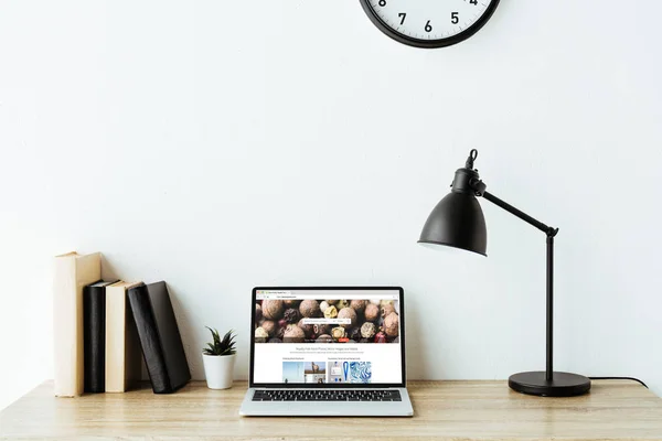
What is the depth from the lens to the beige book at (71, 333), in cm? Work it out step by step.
Edges: (76, 252), (76, 395)
Physical span across the view: about 29.9 cm
Span in pixels = 395 - 252 = 143 px
Focal length: about 760 px
Depth = focal length * physical span / span in pixels = 760 * 29.9 / 143 = 158.9 cm
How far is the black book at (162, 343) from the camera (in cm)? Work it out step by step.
Edges: (143, 283), (173, 392)
Physical span across the view: about 23.9 cm
Span in pixels = sqrt((173 - 143)^2 + (392 - 283)^2) = 113 px
Depth = focal length * physical span / span in pixels = 760 * 23.9 / 113 = 160.7 cm
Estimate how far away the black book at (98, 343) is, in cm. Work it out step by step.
Edges: (99, 281), (90, 392)
Physical span across the view: about 23.9 cm
Span in pixels = sqrt((99 - 90)^2 + (392 - 281)^2) = 111 px
Depth = focal length * physical span / span in pixels = 760 * 23.9 / 111 = 163.6 cm
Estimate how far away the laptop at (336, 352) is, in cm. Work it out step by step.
Edges: (250, 351), (405, 351)
Physical span across the view: about 33.8 cm
Span in pixels = 405 - 250 = 155 px
Depth = focal length * physical span / span in pixels = 760 * 33.8 / 155 = 165.7 cm
